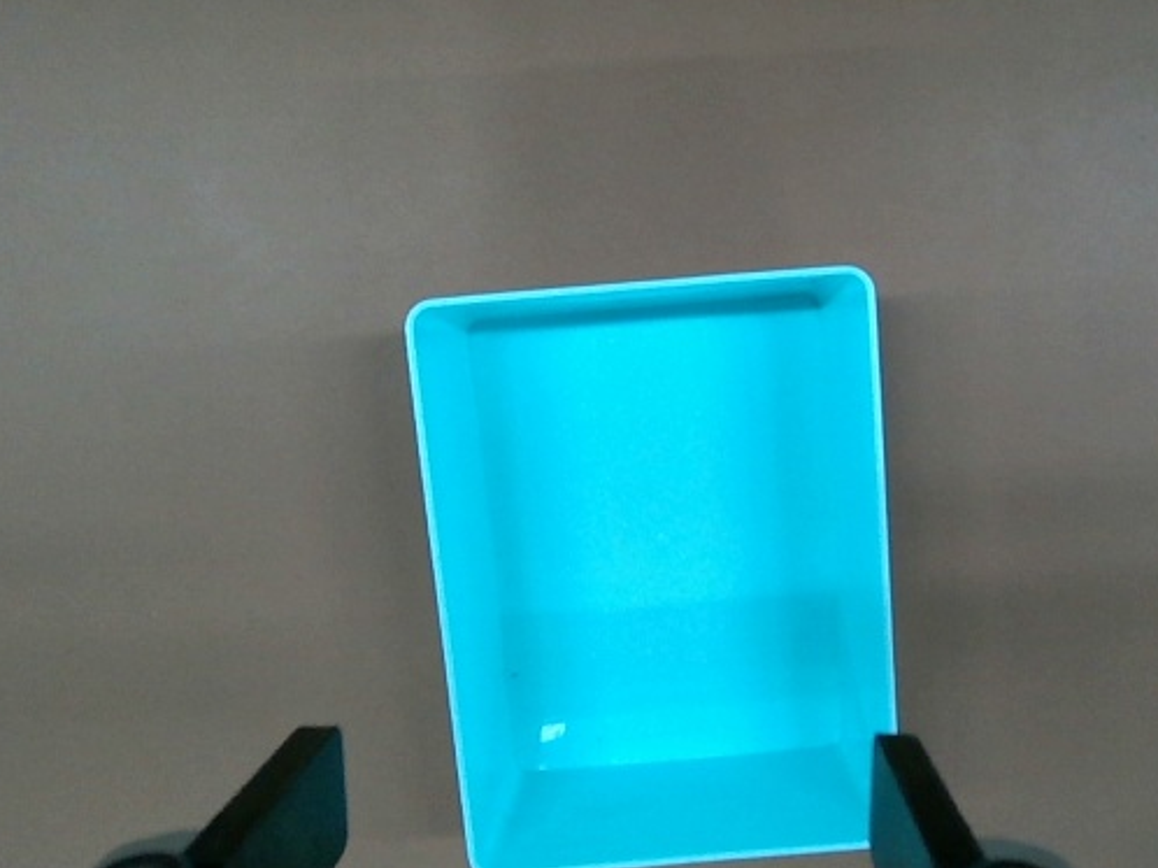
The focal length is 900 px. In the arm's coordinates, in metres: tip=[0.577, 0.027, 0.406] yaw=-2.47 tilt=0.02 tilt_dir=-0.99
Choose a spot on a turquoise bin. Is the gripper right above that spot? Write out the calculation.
Turquoise bin: pixel (656, 492)
Spot straight below the gripper: (651, 458)
Offset right in the image: about 0.003 m
Offset up in the image: about -0.022 m
Image right, in the arm's axes = (cos(yaw), sin(yaw)) = (cos(-2.47), sin(-2.47)) = (-0.783, -0.622)
Image up, in the arm's axes = (-sin(yaw), cos(yaw)) = (0.622, -0.783)
Move = offset right * image right + offset up * image up = 0.003 * (-0.783, -0.622) + (-0.022) * (0.622, -0.783) = (-0.016, 0.015) m
Target = tip + move = (0.577, 0.027) + (-0.016, 0.015) = (0.561, 0.042) m
Length of the move = sqrt((-0.016)^2 + 0.015^2) = 0.022 m
Lined up (within 0.02 m)? 0.022 >= 0.02, so no
